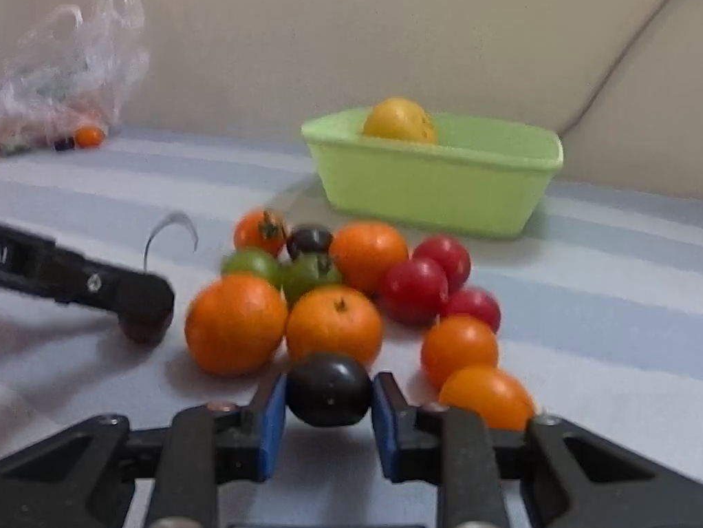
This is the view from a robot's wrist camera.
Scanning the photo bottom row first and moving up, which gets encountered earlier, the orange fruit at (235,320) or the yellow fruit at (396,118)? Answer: The orange fruit
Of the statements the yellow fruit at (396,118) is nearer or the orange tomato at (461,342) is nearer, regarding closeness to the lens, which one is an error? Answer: The yellow fruit is nearer
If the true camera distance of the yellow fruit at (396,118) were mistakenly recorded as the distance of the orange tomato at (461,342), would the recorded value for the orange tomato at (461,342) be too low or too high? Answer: Too high
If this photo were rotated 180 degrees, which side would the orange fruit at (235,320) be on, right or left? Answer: Right
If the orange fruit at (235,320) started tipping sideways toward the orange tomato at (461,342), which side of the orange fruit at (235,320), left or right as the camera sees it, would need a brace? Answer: Right
